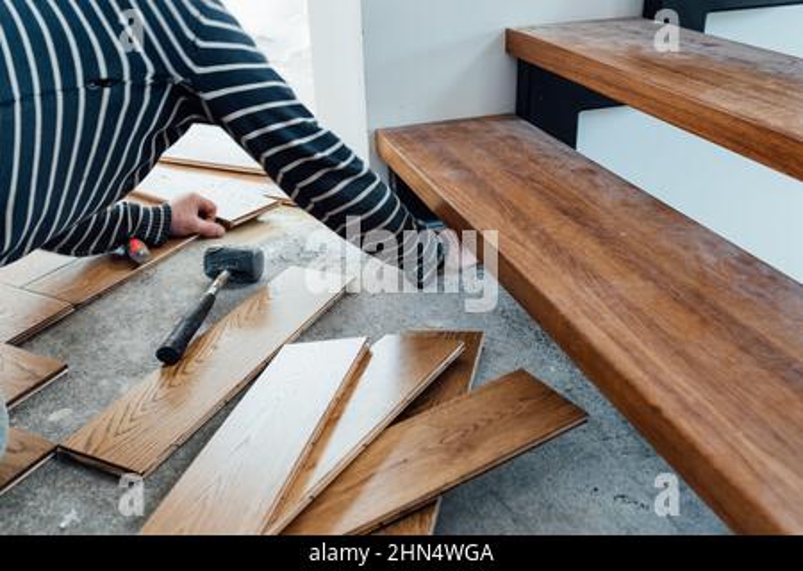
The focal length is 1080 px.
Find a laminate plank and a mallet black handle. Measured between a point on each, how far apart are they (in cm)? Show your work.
Laminate plank: pixel (439, 454), depth ≈ 135.3 cm
Mallet black handle: pixel (190, 325), depth ≈ 161.3 cm
Gap across the image ≈ 39.5 cm
Depth gap = 161.3 - 135.3 = 26.0 cm
Distance = √(gap across the image² + depth gap²) = √(39.5² + 26.0²) = 47.3 cm
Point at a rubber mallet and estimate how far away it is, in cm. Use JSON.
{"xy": [222, 277], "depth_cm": 176.5}
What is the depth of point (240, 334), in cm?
162.9
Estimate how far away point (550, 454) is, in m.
1.410
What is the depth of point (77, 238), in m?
1.798
